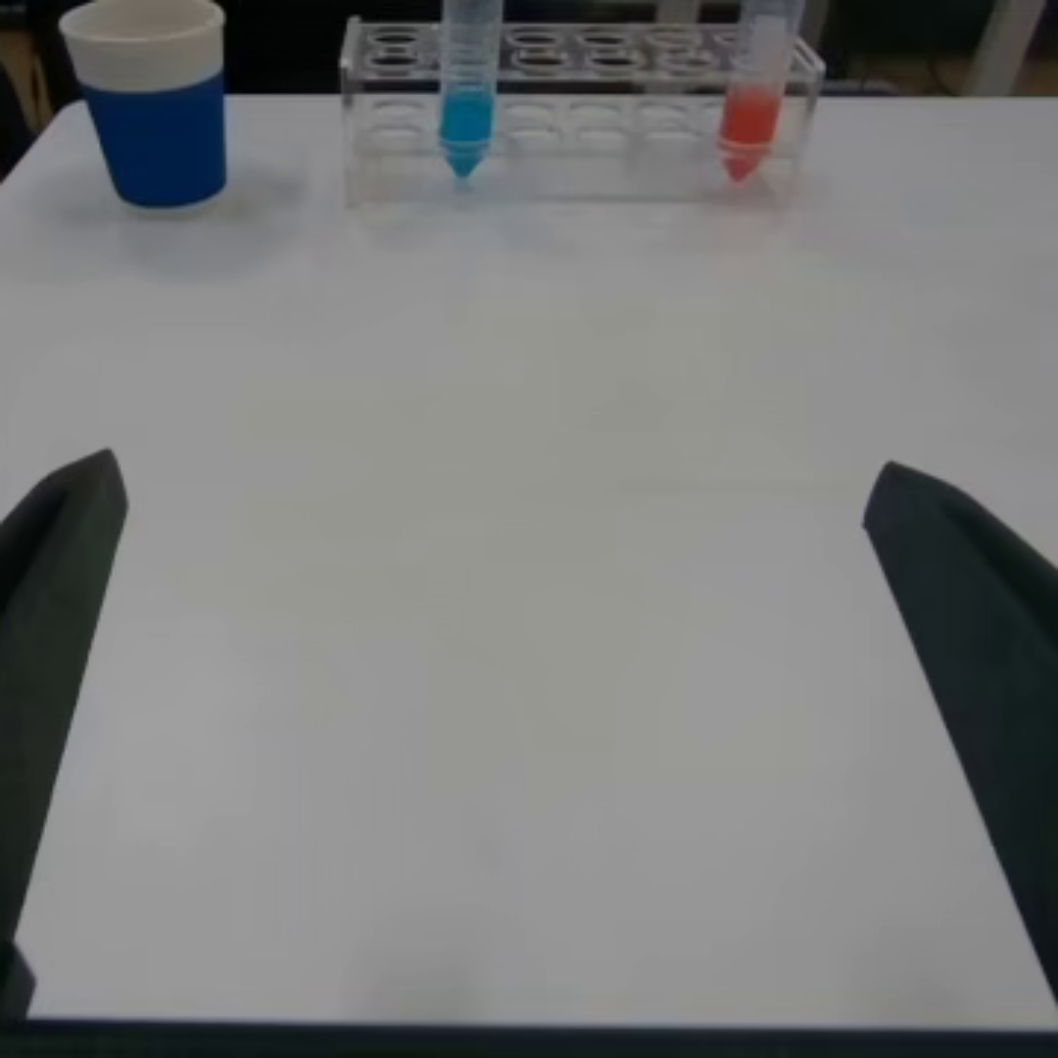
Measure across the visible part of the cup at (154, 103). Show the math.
Physical size ≈ 6.4 cm
Edges: (85, 105), (220, 102)
Apparent size = √((220 - 85)² + (105 - 102)²) = 135 px
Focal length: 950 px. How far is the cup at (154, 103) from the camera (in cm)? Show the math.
Distance from the camera = focal length × physical size / apparent size = 950 × 6.4 / 135 = 45.0 cm
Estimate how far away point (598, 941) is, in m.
0.222
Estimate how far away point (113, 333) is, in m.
0.411
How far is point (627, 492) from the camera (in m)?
0.336
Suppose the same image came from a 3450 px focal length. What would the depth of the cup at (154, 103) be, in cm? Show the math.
Distance from the camera = focal length × physical size / apparent size = 3450 × 6.4 / 135 = 163.6 cm
